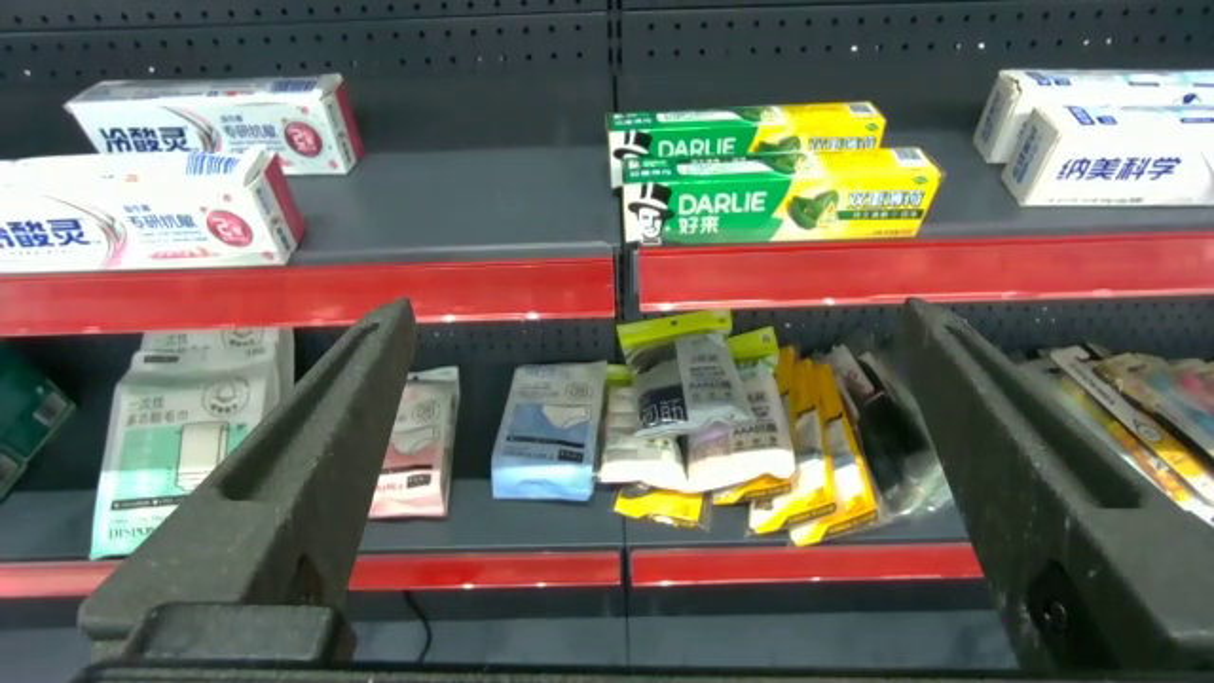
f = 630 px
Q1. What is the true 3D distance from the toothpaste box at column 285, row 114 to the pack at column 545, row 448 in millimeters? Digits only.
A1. 443

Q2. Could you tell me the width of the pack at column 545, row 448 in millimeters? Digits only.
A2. 119

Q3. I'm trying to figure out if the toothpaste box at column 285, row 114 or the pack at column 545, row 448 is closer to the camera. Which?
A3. toothpaste box

